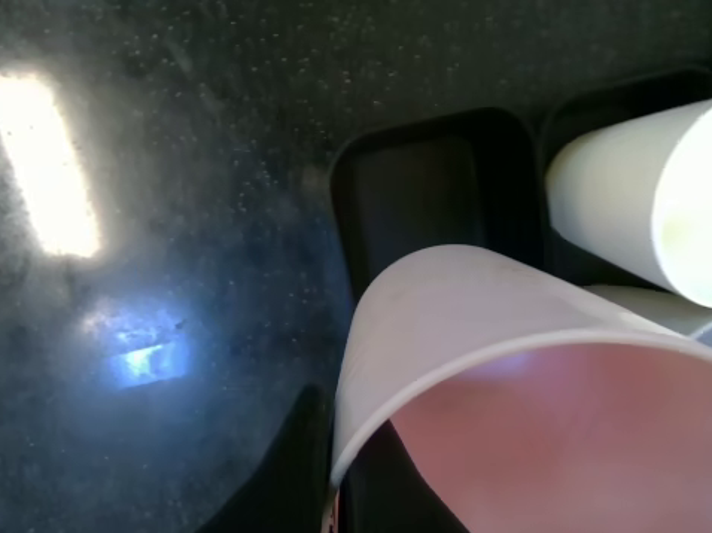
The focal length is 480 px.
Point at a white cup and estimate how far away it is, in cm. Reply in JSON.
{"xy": [687, 215], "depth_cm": 17.8}
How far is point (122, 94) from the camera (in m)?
0.21
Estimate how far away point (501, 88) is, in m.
0.23
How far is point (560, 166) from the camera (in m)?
0.22
